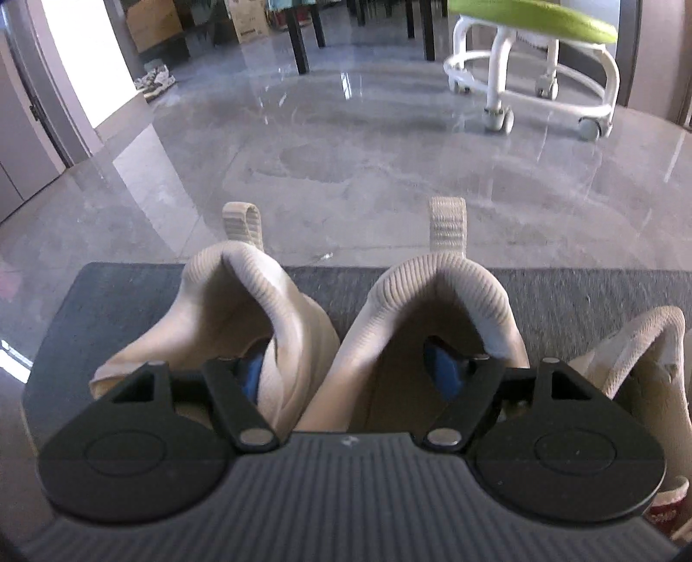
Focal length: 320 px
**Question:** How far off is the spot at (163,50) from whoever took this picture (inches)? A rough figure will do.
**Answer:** That's 60 in.

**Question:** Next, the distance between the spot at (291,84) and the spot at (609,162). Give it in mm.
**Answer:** Looks like 659 mm.

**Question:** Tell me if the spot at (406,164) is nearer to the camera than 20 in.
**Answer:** yes

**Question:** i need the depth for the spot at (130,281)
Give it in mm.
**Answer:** Depth: 287 mm.

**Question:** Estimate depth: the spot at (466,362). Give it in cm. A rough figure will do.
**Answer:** I'd say 9 cm.

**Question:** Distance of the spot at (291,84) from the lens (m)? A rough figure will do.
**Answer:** Close to 0.64 m.

